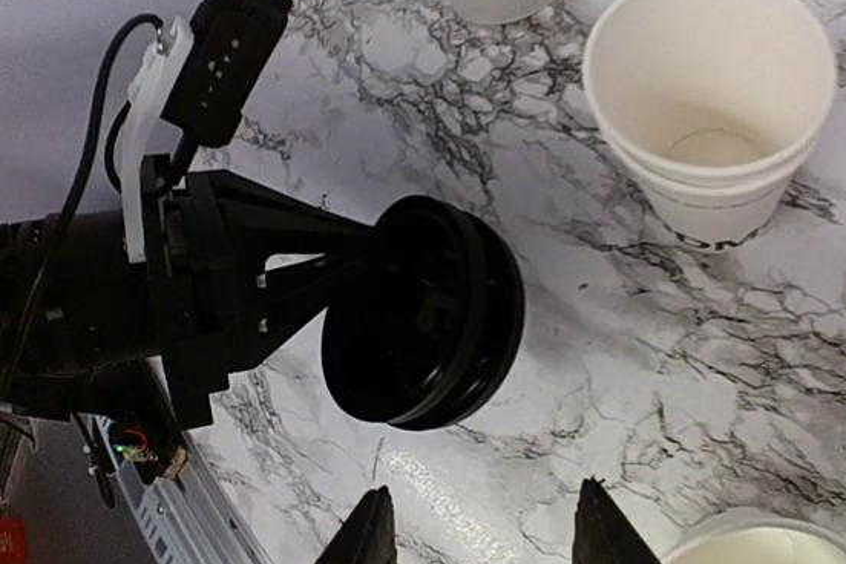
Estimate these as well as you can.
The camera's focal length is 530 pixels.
[request] Please state the horizontal and vertical adjustment that aligns the gripper's axis with the white cup at column 710, row 72. Give it in meters.
[reply] right 0.096 m / up 0.066 m
[request] Advance the TCP 0.061 m along its approach direction: would it remain short of the white cup at column 710, row 72?
[reply] yep
